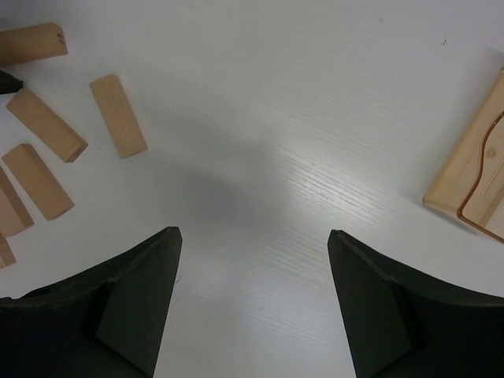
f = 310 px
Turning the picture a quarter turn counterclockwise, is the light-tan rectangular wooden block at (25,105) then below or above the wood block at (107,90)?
Below.
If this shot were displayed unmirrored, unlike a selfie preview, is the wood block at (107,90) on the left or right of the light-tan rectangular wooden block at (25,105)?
Right.
